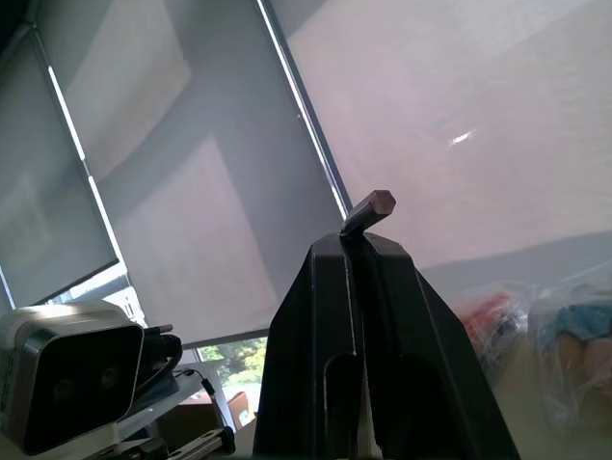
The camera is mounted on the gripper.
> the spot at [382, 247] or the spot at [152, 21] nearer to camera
the spot at [382, 247]
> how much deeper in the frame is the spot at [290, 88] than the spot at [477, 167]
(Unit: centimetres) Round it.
roughly 18 centimeters
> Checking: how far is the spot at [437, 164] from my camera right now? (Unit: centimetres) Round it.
roughly 83 centimeters
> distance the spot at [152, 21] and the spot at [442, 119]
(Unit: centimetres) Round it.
roughly 96 centimeters
